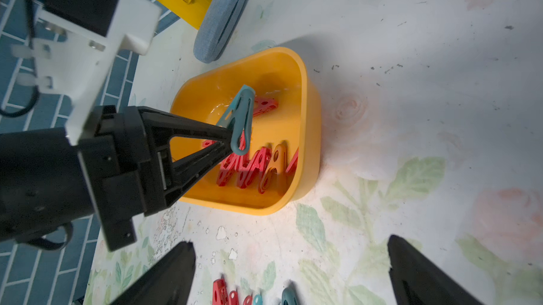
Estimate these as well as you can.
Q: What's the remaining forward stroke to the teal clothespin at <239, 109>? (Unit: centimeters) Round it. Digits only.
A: 11
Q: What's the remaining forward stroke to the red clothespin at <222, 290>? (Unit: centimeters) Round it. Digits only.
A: 9
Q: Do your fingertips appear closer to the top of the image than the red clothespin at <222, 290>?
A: yes
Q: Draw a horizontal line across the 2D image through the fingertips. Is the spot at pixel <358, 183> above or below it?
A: above
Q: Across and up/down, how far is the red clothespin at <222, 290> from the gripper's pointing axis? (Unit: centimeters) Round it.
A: 8 to the left, 20 down
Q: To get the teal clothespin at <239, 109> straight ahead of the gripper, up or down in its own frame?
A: up
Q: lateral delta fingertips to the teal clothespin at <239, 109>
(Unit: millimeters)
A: 41 to the left
